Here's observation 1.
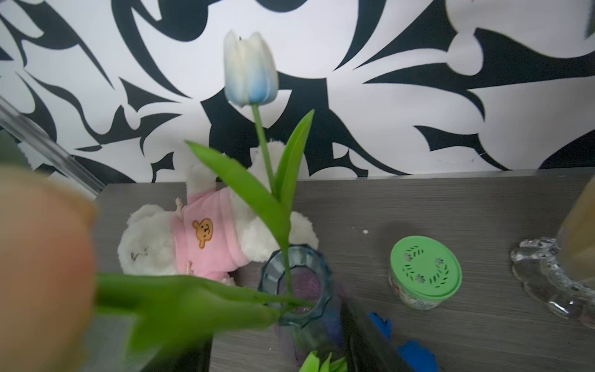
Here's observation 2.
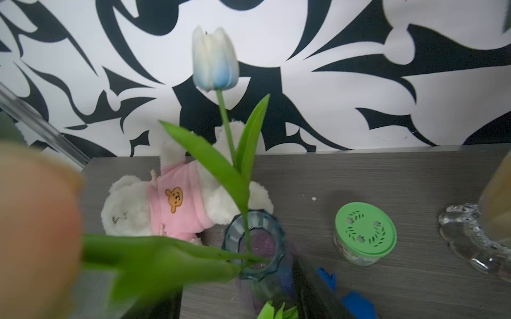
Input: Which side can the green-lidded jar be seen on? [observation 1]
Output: right
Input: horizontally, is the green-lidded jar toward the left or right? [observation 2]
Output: right
